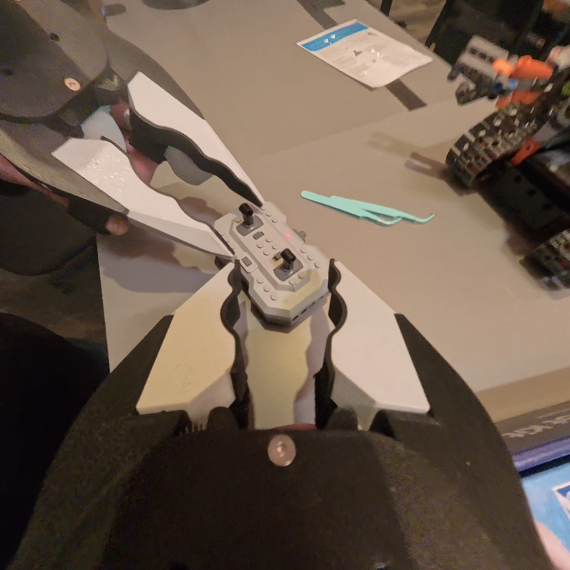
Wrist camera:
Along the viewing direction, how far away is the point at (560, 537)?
Measured from the camera, the point at (560, 537) is 9.4 cm away.
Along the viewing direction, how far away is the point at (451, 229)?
Measured from the camera, the point at (451, 229) is 22.5 cm away.
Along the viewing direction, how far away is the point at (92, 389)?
Measured from the camera, the point at (92, 389) is 23.7 cm away.
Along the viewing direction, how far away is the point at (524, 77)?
Measured from the camera, the point at (524, 77) is 17.4 cm away.
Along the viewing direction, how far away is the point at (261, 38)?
Measured from the camera, the point at (261, 38) is 65.4 cm away.
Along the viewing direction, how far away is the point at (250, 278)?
Measured from the camera, the point at (250, 278) is 17.3 cm away.
